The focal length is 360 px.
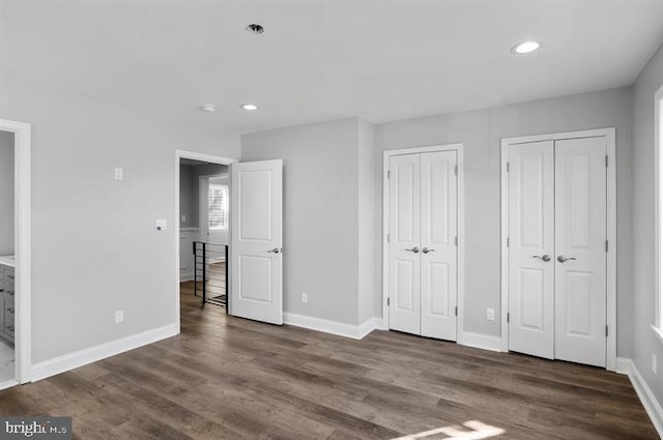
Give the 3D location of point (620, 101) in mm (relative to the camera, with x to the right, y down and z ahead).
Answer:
(2442, -999, 3053)

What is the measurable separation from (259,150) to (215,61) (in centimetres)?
216

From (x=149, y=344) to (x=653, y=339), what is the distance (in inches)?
170

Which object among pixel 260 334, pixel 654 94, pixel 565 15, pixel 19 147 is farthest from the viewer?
pixel 260 334

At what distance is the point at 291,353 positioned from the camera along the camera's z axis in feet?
11.6

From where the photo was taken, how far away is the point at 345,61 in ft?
8.35

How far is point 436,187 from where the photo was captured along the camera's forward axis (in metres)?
3.88

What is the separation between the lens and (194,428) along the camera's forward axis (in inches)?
90.2

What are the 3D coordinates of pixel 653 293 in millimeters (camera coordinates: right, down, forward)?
(2191, 501, 2457)

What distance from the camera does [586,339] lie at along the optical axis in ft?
10.5

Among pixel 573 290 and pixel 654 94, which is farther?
pixel 573 290

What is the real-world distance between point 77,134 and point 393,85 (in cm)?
282

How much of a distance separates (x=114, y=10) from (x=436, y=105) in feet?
8.90

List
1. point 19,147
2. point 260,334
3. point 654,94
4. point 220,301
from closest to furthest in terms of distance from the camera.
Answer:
point 654,94 < point 19,147 < point 260,334 < point 220,301

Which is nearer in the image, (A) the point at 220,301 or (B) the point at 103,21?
(B) the point at 103,21

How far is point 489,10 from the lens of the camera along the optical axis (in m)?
1.92

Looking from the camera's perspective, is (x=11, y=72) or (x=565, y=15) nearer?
(x=565, y=15)

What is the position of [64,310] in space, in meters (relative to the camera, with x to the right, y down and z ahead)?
(-2.33, 0.79, 3.14)

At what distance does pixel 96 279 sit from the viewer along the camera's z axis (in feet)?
11.0

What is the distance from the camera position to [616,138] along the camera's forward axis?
3064 mm

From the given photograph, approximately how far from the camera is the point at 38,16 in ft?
6.42

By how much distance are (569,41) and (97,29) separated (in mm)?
2845

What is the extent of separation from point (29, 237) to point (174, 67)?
181cm
